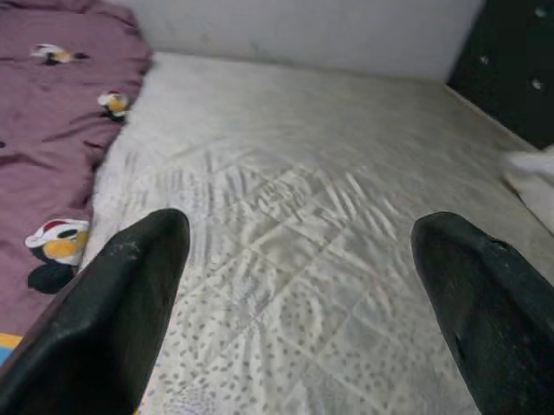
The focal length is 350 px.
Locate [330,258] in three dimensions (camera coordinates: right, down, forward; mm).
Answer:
(85, 86, 594)

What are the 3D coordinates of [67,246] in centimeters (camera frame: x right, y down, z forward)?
(-29.9, 5.6, 49.6)

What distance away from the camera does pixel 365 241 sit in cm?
64.0

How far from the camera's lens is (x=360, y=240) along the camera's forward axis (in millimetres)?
639

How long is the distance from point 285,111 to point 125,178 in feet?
1.686

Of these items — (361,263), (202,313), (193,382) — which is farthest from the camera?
(361,263)

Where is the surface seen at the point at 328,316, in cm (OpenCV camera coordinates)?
(7.0, 15.6, 50.2)

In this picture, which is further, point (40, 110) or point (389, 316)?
point (40, 110)

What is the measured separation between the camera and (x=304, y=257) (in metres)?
0.587

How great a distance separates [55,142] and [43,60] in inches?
16.77

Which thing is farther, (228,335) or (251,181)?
(251,181)

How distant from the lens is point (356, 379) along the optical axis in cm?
43.7

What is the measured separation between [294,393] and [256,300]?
137 mm

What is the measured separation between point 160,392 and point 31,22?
1115mm

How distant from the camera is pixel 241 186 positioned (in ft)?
2.325

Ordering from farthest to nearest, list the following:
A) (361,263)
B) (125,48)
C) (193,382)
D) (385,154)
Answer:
(125,48)
(385,154)
(361,263)
(193,382)

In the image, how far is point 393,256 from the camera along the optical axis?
62.0cm

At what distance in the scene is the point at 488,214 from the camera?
2.568 ft

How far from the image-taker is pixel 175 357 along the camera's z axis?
1.399 feet

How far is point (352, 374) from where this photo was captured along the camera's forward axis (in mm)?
441

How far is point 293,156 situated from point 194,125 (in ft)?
0.841

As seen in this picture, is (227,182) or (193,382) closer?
(193,382)

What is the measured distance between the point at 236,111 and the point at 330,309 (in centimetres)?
64.6
